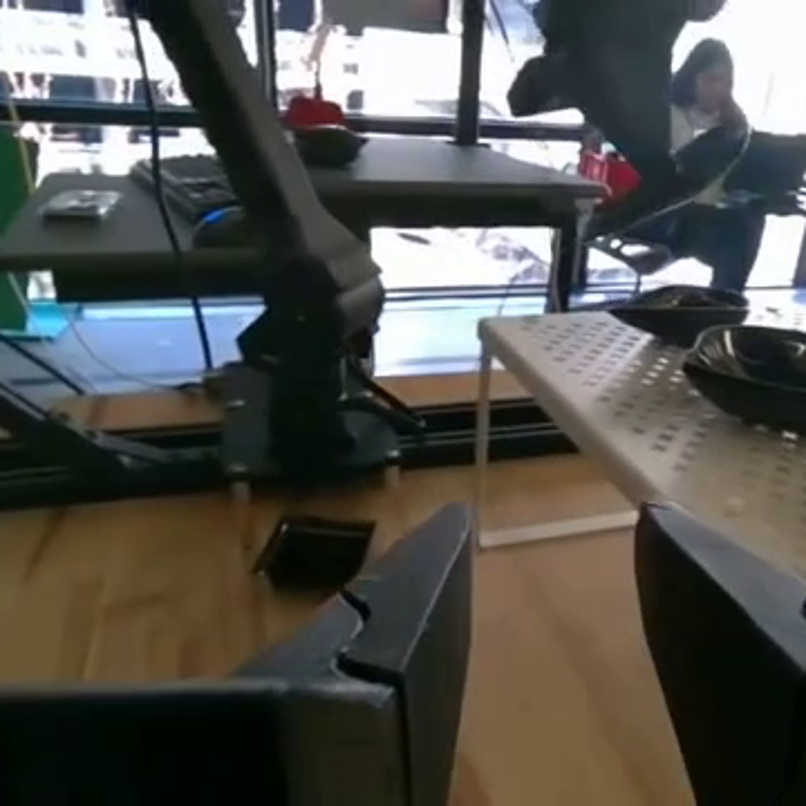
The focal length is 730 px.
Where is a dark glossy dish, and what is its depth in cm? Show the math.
Position in the image: (675, 312)
Edges: (616, 316), (746, 316)
Apparent size = 746 − 616 = 130 px
Actual size ≈ 6.8 cm
Depth = focal length × actual size ÷ apparent size = 730 × 6.8 ÷ 130 = 38.2 cm
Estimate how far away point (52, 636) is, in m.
0.377
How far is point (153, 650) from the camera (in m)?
0.374
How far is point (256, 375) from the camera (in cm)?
63.4
